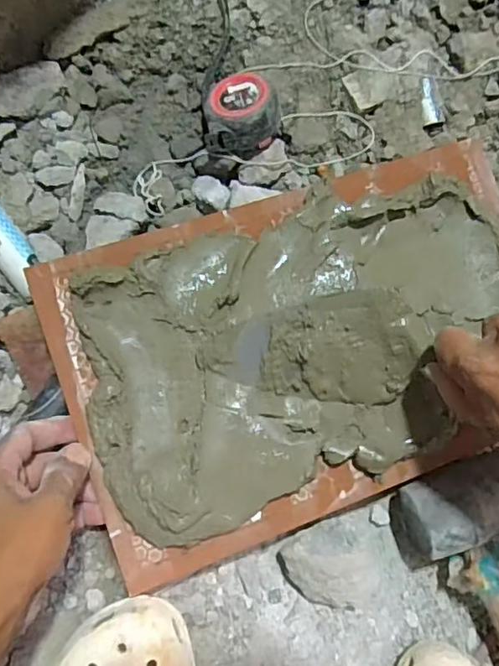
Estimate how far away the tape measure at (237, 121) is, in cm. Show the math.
Endpoints: (243, 72), (242, 159)
Real size ≈ 7.2 cm
Size in pixels = √((243 − 242)² + (159 − 72)²) = 87 px
Focal length ≈ 550 px
Depth = focal length × real size ÷ size in pixels = 550 × 7.2 ÷ 87 = 45.5 cm
